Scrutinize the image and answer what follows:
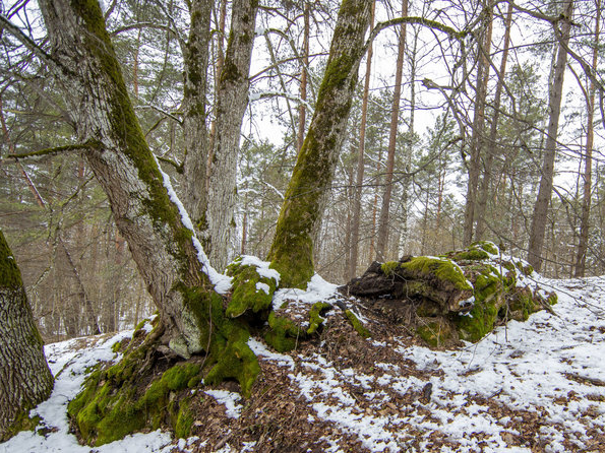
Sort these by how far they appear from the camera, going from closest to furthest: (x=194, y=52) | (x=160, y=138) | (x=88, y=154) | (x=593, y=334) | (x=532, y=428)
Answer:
(x=532, y=428)
(x=88, y=154)
(x=593, y=334)
(x=194, y=52)
(x=160, y=138)

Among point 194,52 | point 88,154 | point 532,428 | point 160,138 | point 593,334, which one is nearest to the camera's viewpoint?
point 532,428

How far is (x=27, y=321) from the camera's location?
2954 mm

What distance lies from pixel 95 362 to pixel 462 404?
3881 mm

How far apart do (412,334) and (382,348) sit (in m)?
0.44

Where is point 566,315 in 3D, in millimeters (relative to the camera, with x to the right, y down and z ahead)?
(3162, 1067, 3728)

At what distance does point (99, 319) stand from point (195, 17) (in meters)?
11.8

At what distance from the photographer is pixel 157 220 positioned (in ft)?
8.60

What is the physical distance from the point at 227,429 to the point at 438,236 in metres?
10.5

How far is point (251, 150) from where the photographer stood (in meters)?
12.1

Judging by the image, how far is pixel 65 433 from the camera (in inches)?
106

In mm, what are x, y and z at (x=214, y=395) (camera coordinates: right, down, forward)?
(-753, 1434, 2500)

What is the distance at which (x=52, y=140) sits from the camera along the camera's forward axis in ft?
15.4

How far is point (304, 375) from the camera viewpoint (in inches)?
100

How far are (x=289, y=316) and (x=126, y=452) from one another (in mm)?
1700

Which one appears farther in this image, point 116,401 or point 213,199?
point 213,199

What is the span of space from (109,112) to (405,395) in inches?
128

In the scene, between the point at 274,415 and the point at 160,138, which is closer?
the point at 274,415

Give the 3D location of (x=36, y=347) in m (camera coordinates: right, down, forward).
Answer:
(-2.79, 1.27, 3.00)

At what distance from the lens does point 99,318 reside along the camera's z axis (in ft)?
37.1

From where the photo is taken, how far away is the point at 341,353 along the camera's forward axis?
9.09 ft

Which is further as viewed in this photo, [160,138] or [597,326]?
[160,138]

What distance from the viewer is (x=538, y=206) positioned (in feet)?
22.1
